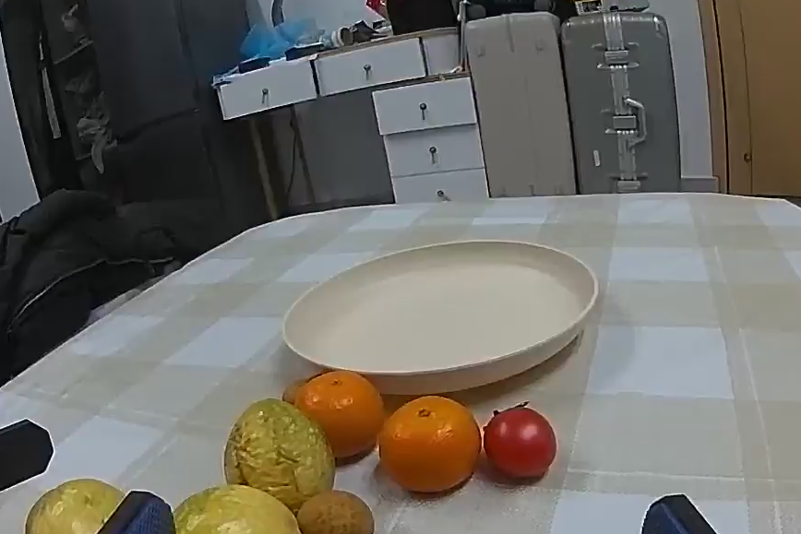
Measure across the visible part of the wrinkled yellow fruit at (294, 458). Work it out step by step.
Real span: about 4.8 cm
Opposite edges: (230, 431), (333, 475)
Span in pixels = sqrt((333 - 230)^2 + (475 - 431)^2) = 112 px
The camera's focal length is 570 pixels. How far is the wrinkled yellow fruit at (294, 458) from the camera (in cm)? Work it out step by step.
Distance = focal length * real span / span in pixels = 570 * 4.8 / 112 = 24.4 cm
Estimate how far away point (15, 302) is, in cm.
75.9
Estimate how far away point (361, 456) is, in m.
0.278
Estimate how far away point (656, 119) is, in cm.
165.5
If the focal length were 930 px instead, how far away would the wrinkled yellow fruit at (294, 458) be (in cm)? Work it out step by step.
Distance = focal length * real span / span in pixels = 930 * 4.8 / 112 = 39.9 cm
